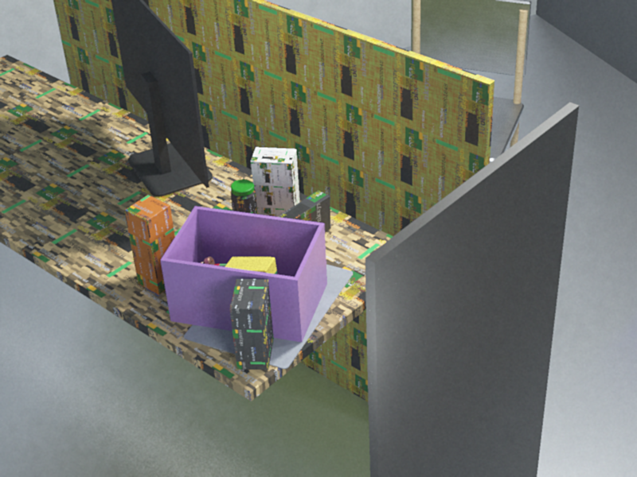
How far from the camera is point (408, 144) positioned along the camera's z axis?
273.1cm

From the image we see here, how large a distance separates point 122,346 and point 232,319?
5.235 ft

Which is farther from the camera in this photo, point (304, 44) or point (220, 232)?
point (304, 44)

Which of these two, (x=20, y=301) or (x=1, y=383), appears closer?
(x=1, y=383)

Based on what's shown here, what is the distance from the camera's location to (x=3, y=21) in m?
4.42

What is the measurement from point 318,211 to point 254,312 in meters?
0.48

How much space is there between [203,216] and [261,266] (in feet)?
0.72

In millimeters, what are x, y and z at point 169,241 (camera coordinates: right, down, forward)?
(-332, 6, 2430)

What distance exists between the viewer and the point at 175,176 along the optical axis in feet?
9.31

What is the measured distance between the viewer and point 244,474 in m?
3.21

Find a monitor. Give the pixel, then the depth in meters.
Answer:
(162,99), 2.712 meters

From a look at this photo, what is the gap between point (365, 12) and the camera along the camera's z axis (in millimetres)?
5111

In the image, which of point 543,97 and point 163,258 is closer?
point 163,258

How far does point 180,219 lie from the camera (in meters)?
2.70

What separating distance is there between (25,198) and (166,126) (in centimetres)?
41.3

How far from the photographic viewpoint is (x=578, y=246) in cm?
400.9

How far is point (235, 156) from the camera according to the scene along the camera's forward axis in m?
3.26

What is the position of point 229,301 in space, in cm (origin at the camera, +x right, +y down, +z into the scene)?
(-18.7, 13.3, 230.7)
